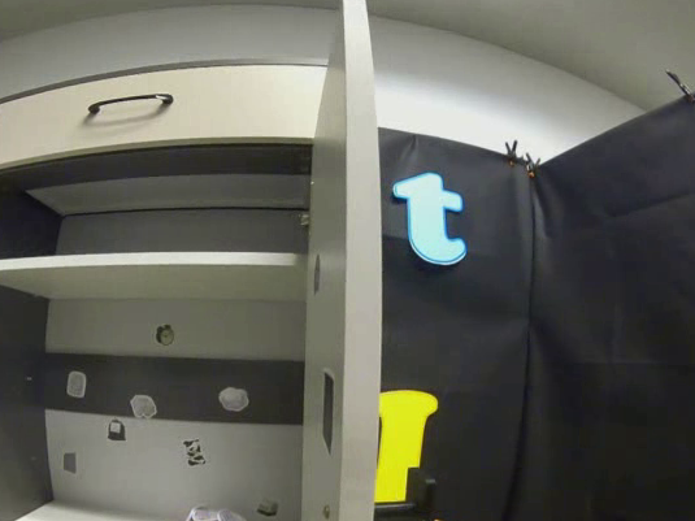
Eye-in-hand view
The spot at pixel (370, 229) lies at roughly 177 millimeters from the camera.
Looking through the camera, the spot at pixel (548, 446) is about 889 millimeters away.
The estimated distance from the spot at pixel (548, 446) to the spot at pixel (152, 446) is 938 millimeters.
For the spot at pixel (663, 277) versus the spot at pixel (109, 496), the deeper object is the spot at pixel (663, 277).
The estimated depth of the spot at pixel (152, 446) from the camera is 586 millimeters.
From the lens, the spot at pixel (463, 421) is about 963 millimeters away.
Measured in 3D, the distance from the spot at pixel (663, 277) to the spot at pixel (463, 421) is 643 millimeters.
